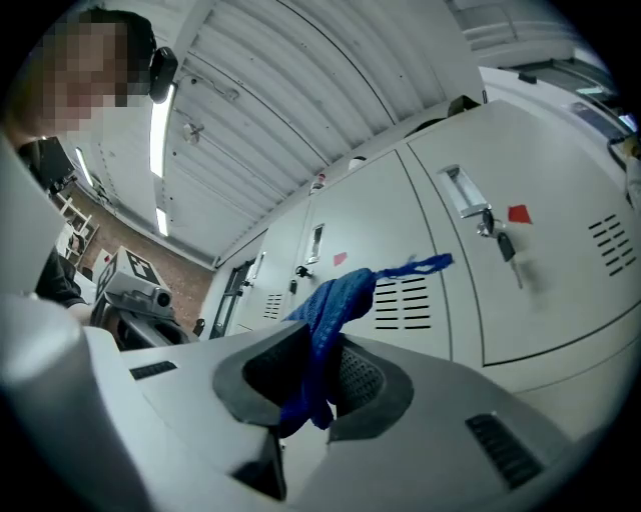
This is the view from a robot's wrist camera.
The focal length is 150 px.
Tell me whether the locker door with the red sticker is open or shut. The locker door with the red sticker is shut.
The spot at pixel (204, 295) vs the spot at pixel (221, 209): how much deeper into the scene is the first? 158.8 cm
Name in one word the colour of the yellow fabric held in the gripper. Blue
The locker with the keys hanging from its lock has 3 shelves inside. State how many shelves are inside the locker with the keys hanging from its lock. 3 shelves
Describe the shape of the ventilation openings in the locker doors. They are narrow, elongated slots.
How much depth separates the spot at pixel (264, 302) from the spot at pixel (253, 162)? 106.4 cm
